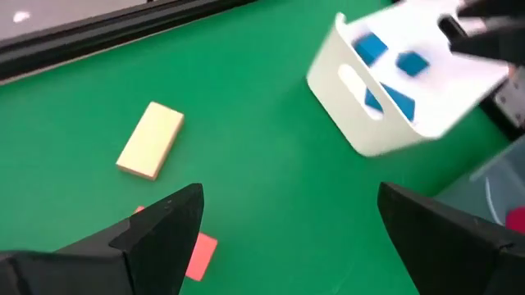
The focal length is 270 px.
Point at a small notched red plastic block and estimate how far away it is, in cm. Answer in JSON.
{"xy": [207, 242], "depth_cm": 18.7}
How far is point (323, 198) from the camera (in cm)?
25.9
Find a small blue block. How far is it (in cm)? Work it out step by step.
Position in the image: (411, 62)
Opposite edges: (399, 54), (422, 71)
Apparent size = sqrt((422 - 399)^2 + (71 - 54)^2) = 29 px
True size: about 3.6 cm
Distance from the camera = focal length * true size / apparent size = 270 * 3.6 / 29 = 33.5 cm
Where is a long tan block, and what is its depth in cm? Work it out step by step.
Position in the image: (148, 146)
Opposite edges: (134, 173), (166, 108)
Apparent size = sqrt((166 - 134)^2 + (173 - 108)^2) = 72 px
True size: about 6.1 cm
Distance from the camera = focal length * true size / apparent size = 270 * 6.1 / 72 = 22.9 cm
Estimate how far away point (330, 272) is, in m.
0.237
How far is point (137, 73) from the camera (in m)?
0.244
